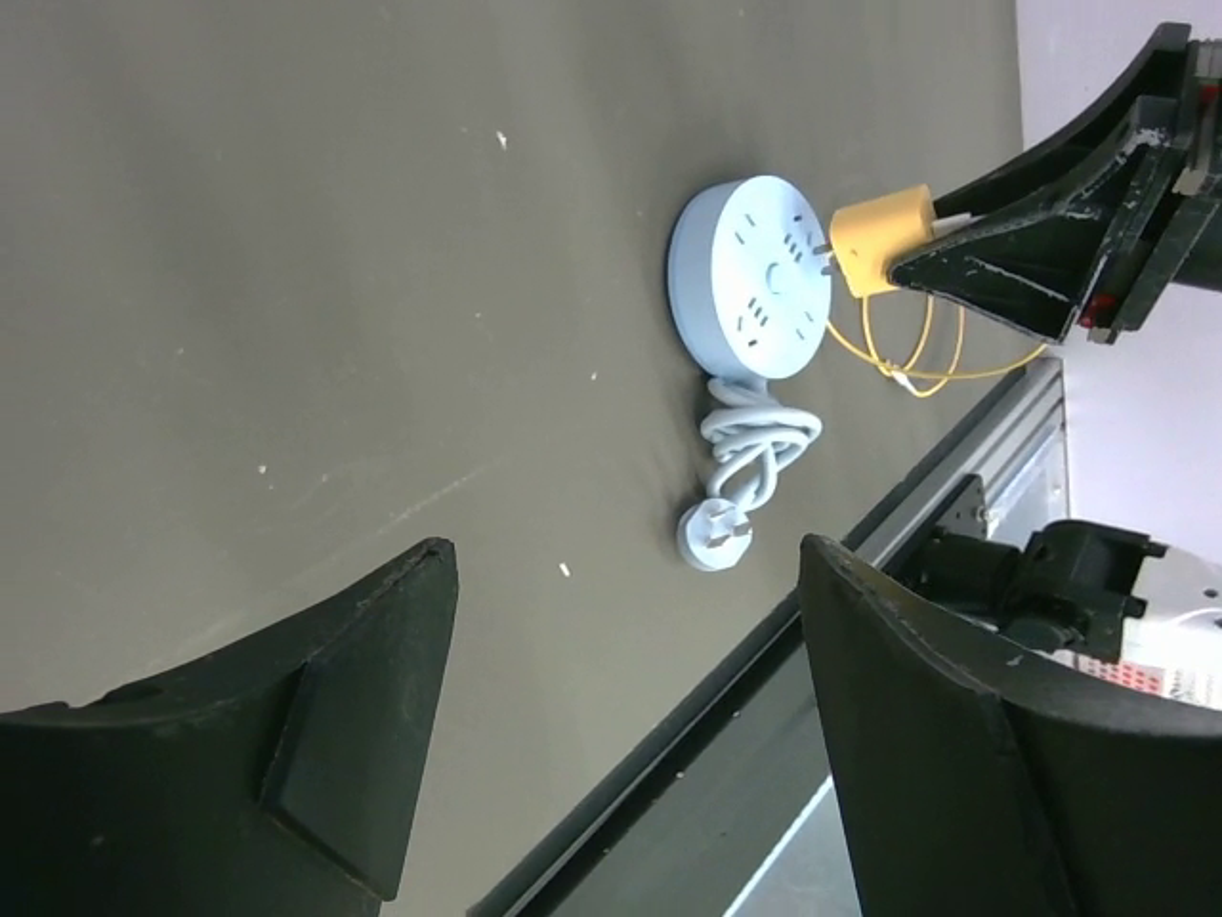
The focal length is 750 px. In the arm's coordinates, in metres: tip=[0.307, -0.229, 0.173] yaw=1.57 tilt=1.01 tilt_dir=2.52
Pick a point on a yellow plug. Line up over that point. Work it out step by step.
Yellow plug: pixel (881, 234)
Going straight down, the gripper lands at: (331, 480)
Offset right in the image ≈ 0.222 m
Offset up in the image ≈ 0.099 m
Image right, in the arm's axes = (cos(yaw), sin(yaw)) = (cos(1.57), sin(1.57)) = (0.001, 1.000)
Image up, in the arm's axes = (-sin(yaw), cos(yaw)) = (-1.000, 0.001)
Move = offset right · image right + offset up · image up = 0.222 · (0.001, 1.000) + 0.099 · (-1.000, 0.001) = (-0.099, 0.222) m
Goal = tip + move = (0.307, -0.229) + (-0.099, 0.222) = (0.208, -0.007) m
Length of the move = √((-0.099)² + 0.222²) = 0.243 m
Lined up to begin with (within 0.02 m)? 0.243 ≥ 0.02, so no
